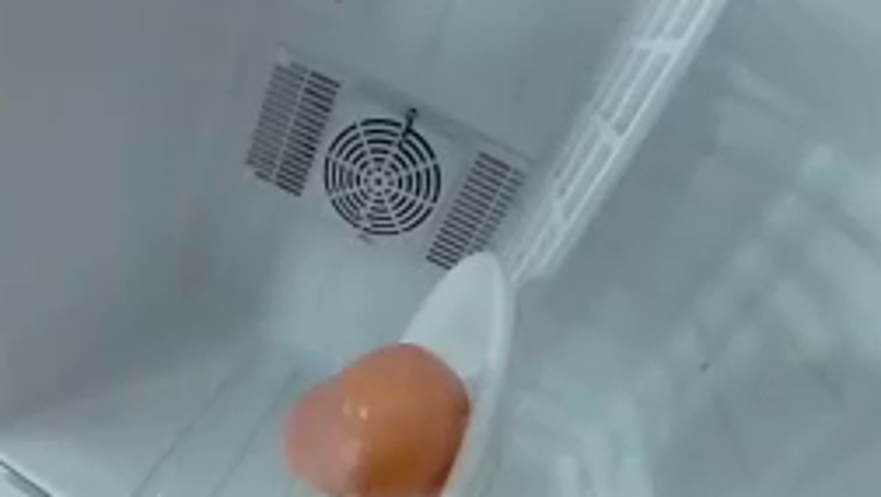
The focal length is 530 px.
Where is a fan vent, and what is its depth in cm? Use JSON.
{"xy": [379, 173], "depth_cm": 34.0}
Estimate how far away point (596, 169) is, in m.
0.169
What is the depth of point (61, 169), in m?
0.235
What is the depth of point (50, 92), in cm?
20.3
